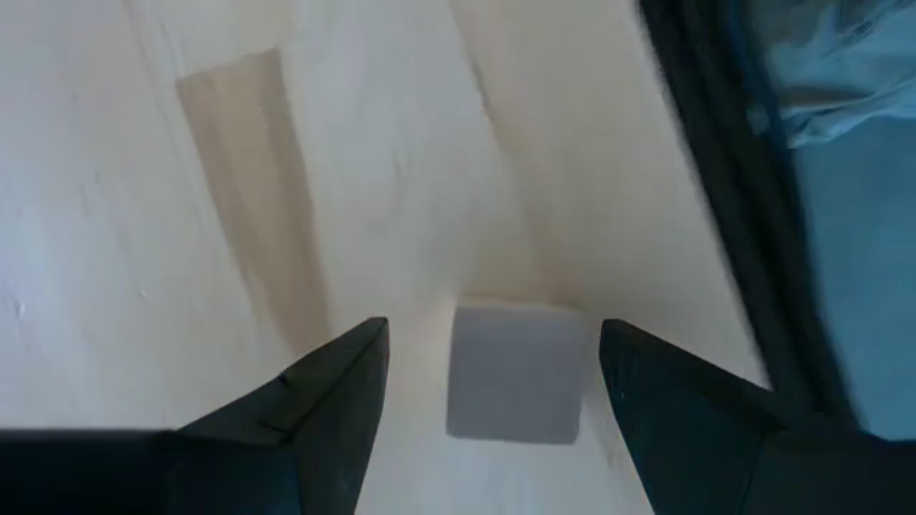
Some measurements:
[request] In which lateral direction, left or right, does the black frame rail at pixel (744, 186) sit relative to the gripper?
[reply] right
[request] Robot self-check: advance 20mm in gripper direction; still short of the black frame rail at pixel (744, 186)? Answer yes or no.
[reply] yes
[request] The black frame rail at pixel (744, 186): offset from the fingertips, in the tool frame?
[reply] right 75mm, then up 30mm, then forward 41mm
